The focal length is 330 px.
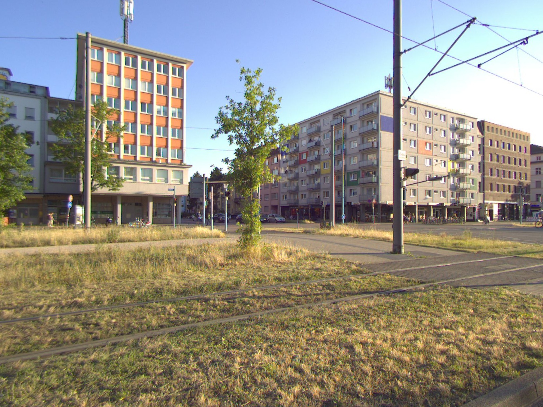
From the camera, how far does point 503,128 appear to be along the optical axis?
7676 cm

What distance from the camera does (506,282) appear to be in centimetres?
702

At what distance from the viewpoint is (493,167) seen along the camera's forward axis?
74.9 m

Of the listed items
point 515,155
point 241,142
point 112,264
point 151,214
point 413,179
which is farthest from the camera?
point 515,155

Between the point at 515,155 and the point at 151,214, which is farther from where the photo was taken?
the point at 515,155

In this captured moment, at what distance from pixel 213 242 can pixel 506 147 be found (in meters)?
86.3

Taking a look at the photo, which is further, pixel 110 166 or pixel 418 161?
pixel 418 161

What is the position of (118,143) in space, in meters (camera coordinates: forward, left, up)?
(43.14, 19.95, 7.52)

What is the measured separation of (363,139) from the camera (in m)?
58.8

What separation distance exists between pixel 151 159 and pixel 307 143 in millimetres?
35520

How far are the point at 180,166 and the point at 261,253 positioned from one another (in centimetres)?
3951

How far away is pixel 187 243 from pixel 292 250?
4276mm

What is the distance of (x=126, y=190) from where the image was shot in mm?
43272

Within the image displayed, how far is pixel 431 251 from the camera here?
11963mm

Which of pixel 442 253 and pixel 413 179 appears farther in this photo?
pixel 413 179

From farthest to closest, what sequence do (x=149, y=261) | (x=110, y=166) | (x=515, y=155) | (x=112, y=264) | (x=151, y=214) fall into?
(x=515, y=155) → (x=151, y=214) → (x=110, y=166) → (x=149, y=261) → (x=112, y=264)

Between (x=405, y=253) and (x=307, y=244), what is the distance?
11.6ft

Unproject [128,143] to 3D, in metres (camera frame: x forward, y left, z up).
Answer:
(43.98, 18.96, 7.68)

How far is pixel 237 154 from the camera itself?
1034 cm

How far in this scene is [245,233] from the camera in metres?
10.1

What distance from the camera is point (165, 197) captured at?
2068 inches

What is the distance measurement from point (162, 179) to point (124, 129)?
26.0 feet

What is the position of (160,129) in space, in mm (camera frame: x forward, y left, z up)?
(50657, 16887, 10803)
